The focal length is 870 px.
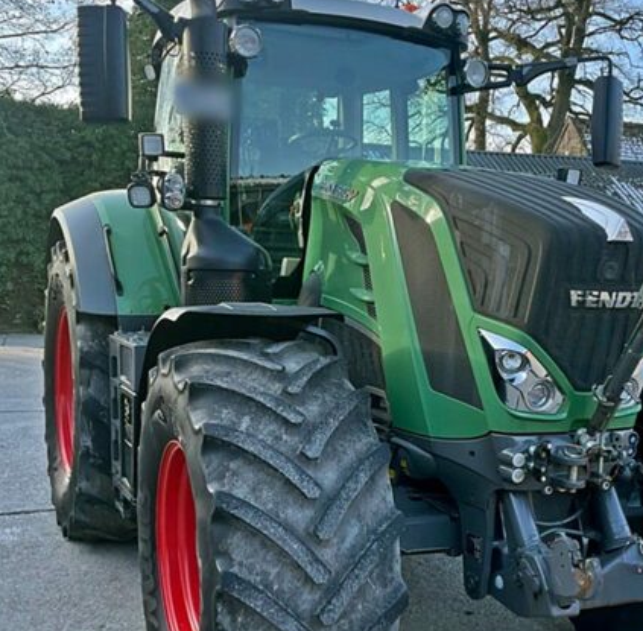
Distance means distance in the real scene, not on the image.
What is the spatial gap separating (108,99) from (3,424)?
493 cm

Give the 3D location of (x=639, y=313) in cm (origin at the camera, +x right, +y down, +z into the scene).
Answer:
(91, 0, 246)

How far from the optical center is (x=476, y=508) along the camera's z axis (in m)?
2.47

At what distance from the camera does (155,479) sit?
2742 mm

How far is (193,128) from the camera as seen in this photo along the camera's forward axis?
10.2ft

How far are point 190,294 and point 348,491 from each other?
1274mm

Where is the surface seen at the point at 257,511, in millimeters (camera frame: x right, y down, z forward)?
(-154, 473, 2084)

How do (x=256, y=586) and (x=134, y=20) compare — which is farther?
(x=134, y=20)

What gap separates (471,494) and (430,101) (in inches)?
78.2

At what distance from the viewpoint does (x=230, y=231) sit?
3199 millimetres

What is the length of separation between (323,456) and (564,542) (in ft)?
2.26

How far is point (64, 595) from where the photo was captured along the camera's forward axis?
365cm

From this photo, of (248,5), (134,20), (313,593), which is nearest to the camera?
(313,593)

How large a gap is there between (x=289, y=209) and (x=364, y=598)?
1.74 m

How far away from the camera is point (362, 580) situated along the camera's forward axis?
2.07 metres

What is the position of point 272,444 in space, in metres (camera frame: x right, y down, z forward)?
(-0.12, 0.33, 2.19)

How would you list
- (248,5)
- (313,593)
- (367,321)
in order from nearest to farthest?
(313,593) → (367,321) → (248,5)

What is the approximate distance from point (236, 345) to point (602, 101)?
6.47 ft

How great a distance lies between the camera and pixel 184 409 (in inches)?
94.0

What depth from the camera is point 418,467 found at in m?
2.67

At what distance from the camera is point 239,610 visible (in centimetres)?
204

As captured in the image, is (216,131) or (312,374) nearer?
(312,374)

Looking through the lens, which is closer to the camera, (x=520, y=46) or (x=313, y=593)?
(x=313, y=593)
